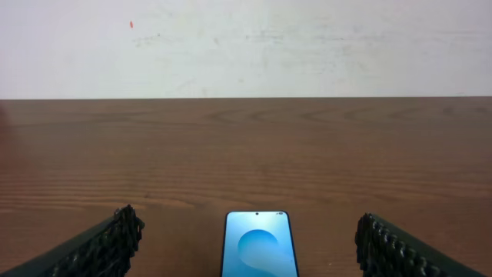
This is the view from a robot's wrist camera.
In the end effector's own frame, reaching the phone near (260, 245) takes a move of 1.3 centimetres right, 14.5 centimetres down and 11.6 centimetres forward.
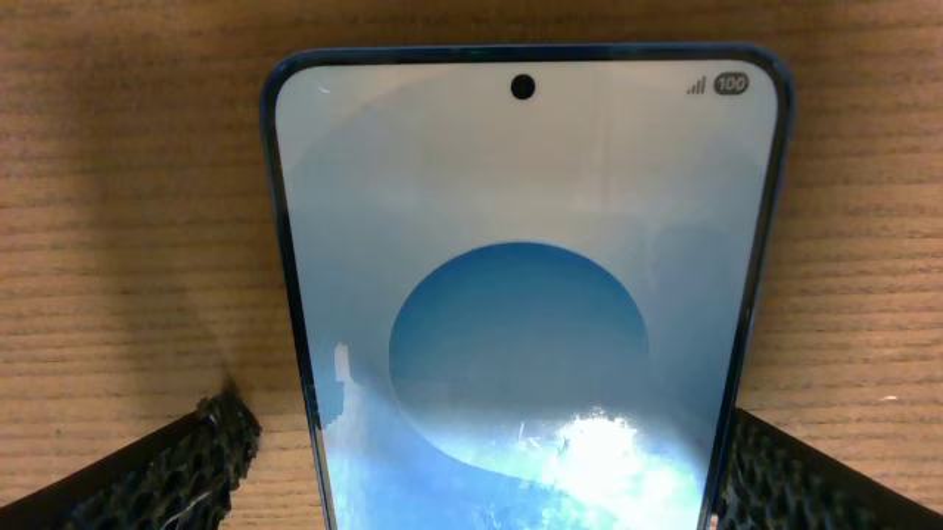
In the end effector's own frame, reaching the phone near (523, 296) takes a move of 0.9 centimetres right, 3.4 centimetres up and 0.4 centimetres back.
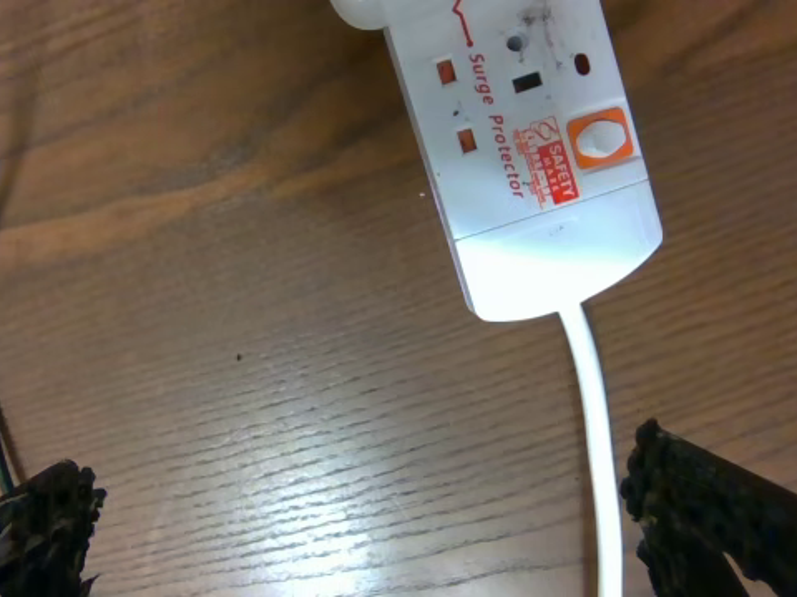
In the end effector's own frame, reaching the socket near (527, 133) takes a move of 5.8 centimetres right, 4.8 centimetres up and 10.0 centimetres forward.
